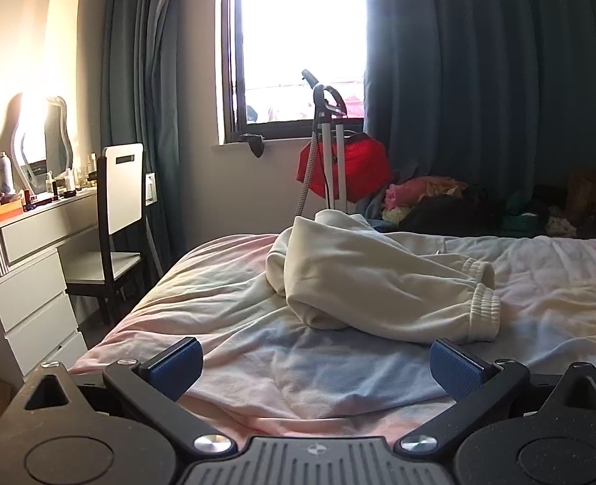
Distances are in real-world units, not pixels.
Query: How far is pixel (291, 88) away from pixel (323, 431)?
Result: Estimated: 185.7 centimetres.
Query: What depth does the camera see the bed at (551, 267) at?
Result: 59.3 centimetres from the camera.
Query: How far away does pixel (323, 431) sit from the point where this was shot?
Result: I'd say 29.3 centimetres.
